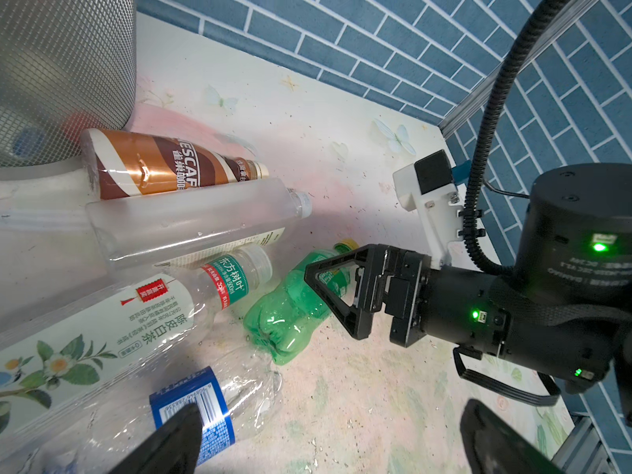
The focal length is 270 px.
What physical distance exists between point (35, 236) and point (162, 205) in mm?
103

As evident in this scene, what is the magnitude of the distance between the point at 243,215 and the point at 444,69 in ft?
2.026

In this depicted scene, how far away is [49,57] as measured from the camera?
191mm

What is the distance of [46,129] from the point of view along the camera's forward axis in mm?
223

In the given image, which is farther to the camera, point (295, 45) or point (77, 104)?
point (295, 45)

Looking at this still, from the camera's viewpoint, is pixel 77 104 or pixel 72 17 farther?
pixel 77 104

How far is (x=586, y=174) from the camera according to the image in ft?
0.445

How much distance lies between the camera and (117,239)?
0.666 ft

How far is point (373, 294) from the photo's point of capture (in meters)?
0.184

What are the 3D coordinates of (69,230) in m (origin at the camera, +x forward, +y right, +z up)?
(0.242, -0.211, 0.005)

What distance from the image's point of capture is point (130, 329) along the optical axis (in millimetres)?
180

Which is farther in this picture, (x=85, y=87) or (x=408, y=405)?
(x=408, y=405)

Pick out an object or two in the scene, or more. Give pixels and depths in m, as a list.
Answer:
- blue-labelled bottle (216, 408): 0.182 m

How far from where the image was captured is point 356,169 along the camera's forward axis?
18.79 inches

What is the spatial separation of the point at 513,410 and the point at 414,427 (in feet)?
0.772

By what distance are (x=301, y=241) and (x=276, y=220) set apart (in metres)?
0.076

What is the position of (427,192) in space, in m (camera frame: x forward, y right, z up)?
(0.222, 0.095, 0.034)

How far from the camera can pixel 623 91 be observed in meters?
0.492
